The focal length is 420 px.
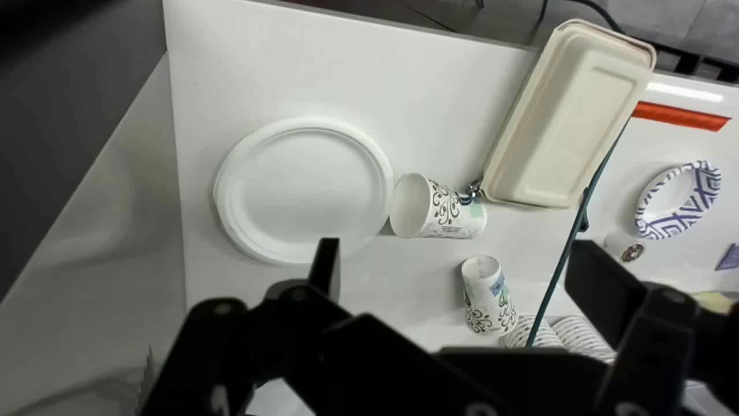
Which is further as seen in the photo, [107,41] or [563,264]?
[563,264]

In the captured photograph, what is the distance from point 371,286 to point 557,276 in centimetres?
27.2

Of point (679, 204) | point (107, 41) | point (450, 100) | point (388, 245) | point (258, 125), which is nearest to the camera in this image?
point (107, 41)

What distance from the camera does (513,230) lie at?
2.226ft

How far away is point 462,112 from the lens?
537 mm

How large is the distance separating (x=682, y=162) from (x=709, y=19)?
3.788 ft

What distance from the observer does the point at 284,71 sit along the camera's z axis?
458mm

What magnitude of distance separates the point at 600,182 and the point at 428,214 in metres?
0.330

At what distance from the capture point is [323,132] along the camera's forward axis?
504 millimetres

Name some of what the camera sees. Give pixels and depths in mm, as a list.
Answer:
- counter [231, 75]: 448 mm
- plate [303, 190]: 545 mm

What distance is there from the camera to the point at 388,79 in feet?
1.607

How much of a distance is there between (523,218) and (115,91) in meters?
0.571

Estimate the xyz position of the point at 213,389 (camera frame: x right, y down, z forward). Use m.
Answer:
(-0.031, 0.035, 0.082)

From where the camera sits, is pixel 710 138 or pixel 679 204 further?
pixel 679 204

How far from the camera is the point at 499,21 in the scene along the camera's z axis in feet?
4.220

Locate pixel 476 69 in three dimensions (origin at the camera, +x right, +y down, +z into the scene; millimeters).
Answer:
(123, -168, 507)

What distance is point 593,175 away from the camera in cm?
57.1

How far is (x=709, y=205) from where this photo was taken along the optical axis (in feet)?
2.319
